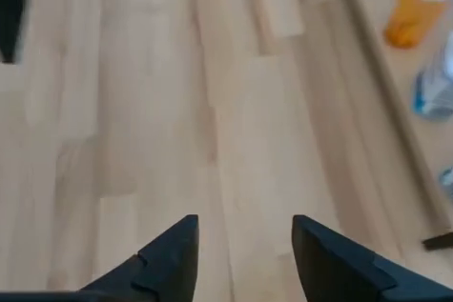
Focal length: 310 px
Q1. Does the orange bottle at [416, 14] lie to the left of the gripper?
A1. no

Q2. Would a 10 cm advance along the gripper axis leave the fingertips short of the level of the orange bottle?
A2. yes

